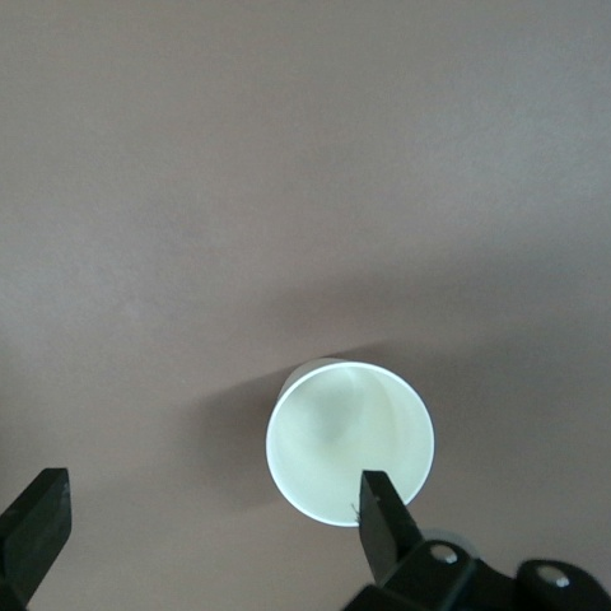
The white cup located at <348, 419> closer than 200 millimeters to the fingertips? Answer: Yes
